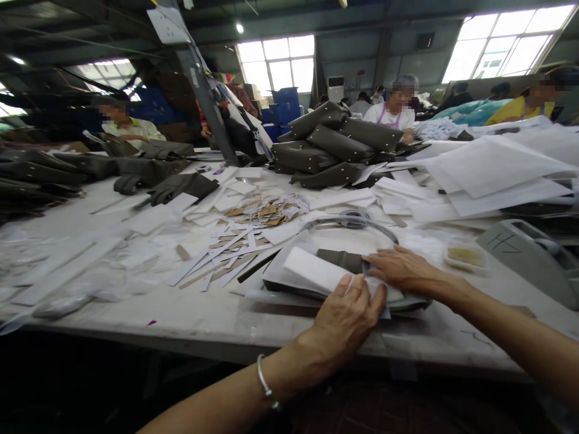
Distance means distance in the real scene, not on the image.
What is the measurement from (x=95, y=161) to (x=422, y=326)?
6.100ft

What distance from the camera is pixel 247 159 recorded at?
1.022 metres

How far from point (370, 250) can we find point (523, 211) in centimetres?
41.3

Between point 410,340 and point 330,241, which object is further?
point 330,241

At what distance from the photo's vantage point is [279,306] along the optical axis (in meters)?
0.384

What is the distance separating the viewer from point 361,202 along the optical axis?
24.59 inches

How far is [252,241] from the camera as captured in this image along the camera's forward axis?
1.830ft

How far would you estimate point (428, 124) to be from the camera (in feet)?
3.974

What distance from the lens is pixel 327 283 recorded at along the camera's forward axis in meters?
0.325

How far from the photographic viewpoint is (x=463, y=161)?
1.575 ft

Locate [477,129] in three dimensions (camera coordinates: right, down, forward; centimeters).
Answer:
(94.7, -58.5, 79.2)

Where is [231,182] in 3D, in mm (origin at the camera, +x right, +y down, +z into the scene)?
(-262, -214, 884)

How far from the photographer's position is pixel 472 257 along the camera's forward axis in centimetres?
38.6

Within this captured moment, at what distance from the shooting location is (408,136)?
1299mm

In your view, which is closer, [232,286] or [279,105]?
[232,286]

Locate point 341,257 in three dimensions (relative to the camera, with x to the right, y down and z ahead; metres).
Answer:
(0.121, 0.123, 0.419)

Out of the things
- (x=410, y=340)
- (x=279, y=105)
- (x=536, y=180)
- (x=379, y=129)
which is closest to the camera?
(x=410, y=340)

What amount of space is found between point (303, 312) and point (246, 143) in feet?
2.794

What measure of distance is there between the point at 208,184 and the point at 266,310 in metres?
0.672

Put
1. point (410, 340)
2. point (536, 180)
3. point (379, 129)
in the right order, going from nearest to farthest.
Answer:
1. point (410, 340)
2. point (536, 180)
3. point (379, 129)

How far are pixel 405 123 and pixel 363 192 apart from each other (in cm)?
122.6

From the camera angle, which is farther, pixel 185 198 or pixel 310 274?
pixel 185 198

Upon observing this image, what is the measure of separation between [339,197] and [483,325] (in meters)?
0.547
